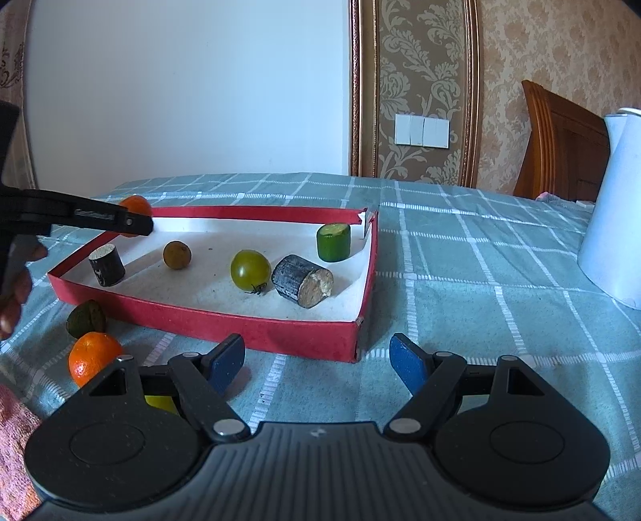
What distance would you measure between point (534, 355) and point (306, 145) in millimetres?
832

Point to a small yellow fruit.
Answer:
[160,403]

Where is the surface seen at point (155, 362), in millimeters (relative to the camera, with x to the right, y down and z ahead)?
(-115, 68, 183)

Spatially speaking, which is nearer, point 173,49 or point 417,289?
point 417,289

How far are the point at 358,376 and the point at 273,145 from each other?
0.819m

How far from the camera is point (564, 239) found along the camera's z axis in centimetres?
36.0

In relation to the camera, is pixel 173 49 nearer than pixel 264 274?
No

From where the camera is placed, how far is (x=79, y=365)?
13.6cm

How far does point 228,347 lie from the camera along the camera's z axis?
4.44 inches

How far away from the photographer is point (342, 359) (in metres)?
0.185

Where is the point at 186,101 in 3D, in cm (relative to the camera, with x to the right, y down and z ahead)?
(-40.6, -51.3, 76.0)

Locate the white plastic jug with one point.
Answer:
[613,209]

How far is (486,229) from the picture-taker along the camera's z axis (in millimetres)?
378

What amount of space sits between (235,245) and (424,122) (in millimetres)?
706

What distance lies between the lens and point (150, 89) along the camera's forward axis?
724 mm

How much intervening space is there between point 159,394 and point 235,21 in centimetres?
98.0

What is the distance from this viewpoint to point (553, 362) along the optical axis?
168 millimetres

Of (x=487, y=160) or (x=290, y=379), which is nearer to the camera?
(x=290, y=379)

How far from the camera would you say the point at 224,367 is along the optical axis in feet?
0.344
